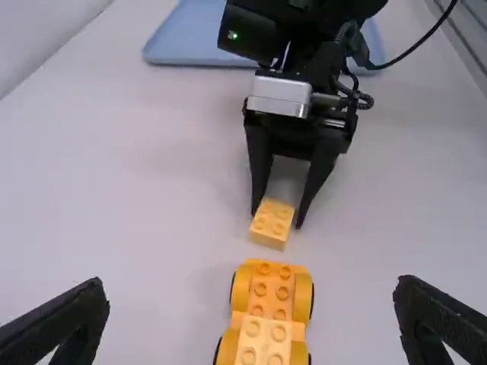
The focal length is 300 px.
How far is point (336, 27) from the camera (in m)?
0.240
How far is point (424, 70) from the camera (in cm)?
44.6
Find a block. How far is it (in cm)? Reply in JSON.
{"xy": [272, 218], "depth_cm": 25.8}
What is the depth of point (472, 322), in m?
0.063
